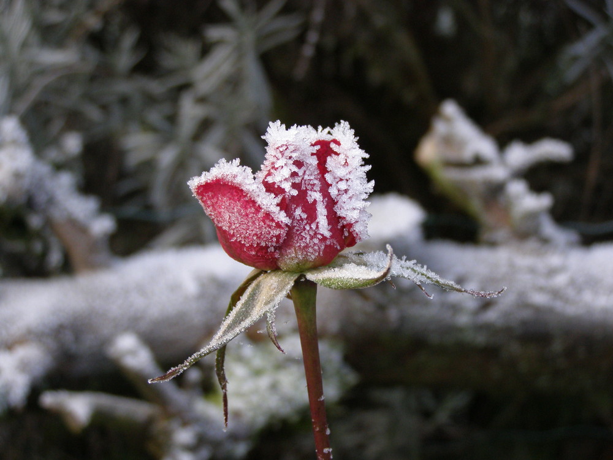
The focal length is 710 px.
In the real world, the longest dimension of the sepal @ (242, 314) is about 1.2 inches.
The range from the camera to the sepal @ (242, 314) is 4.7 inches.
